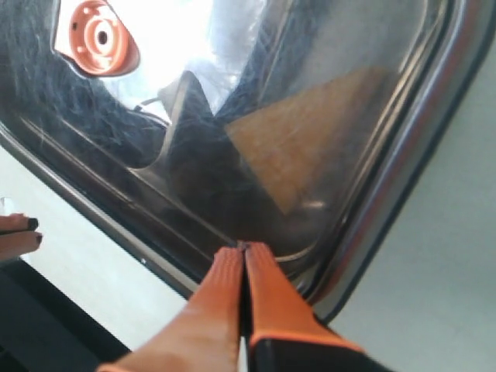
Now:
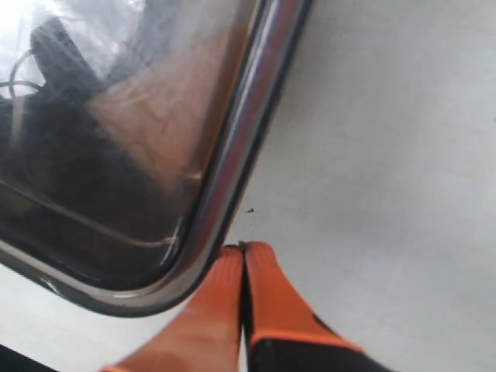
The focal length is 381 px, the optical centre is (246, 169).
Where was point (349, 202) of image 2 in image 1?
[466, 250]
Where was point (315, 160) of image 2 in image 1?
[433, 200]
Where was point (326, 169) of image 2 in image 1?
[444, 211]
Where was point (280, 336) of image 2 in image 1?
on the gripper
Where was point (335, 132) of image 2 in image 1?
[459, 175]
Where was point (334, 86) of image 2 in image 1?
[462, 128]
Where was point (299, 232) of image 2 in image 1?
[405, 272]
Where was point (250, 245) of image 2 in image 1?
on the gripper
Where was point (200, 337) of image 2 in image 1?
on the gripper
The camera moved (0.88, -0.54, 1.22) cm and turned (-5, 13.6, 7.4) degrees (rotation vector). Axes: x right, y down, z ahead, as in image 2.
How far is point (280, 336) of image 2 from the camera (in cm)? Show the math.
Same point in image 1: it moves with the camera, so can't triangulate
Depth by eye ~ 7.0 cm
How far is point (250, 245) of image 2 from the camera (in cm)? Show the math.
Same point in image 1: it moves with the camera, so can't triangulate
Depth by eye ~ 11.3 cm
